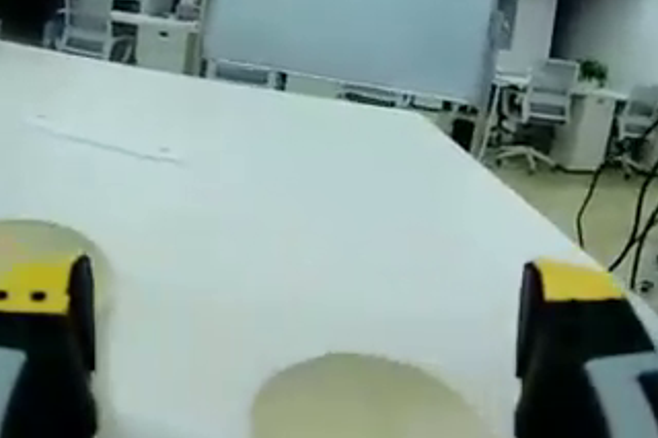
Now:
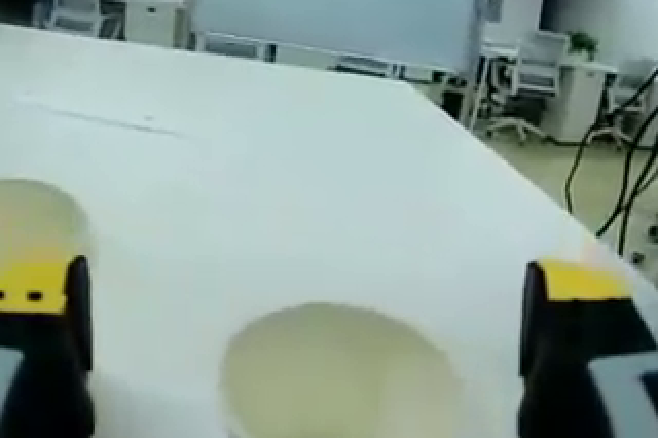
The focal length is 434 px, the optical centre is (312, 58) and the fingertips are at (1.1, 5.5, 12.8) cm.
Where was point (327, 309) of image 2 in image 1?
[353, 359]
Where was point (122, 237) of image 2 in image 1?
[134, 270]
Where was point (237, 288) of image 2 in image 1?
[251, 325]
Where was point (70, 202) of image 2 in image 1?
[88, 243]
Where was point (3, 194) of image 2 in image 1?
[18, 232]
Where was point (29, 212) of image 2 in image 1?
[43, 245]
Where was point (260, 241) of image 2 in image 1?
[272, 277]
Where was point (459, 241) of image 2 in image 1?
[471, 277]
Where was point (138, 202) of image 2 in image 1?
[151, 235]
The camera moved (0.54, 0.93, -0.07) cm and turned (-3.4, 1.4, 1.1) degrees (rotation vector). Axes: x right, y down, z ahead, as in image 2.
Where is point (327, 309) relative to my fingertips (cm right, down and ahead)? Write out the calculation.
In image 1: (353, 359)
Lens distortion: too large to triangulate
Depth ≈ 12.8 cm
Right of the camera ≈ 0.5 cm
Down from the camera ≈ 8.4 cm
From the fingertips = (right, down, depth) - fingertips = (0.5, 8.4, 12.8) - (1.1, 5.5, 12.8) = (-0.6, 2.9, 0.0) cm
Between the fingers? no
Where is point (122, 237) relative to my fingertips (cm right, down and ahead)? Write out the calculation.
In image 1: (134, 270)
Lens distortion: too large to triangulate
Depth ≈ 27.4 cm
Right of the camera ≈ -13.8 cm
Down from the camera ≈ 13.0 cm
From the fingertips = (right, down, depth) - fingertips = (-13.8, 13.0, 27.4) - (1.1, 5.5, 12.8) = (-14.9, 7.5, 14.6) cm
Between the fingers? no
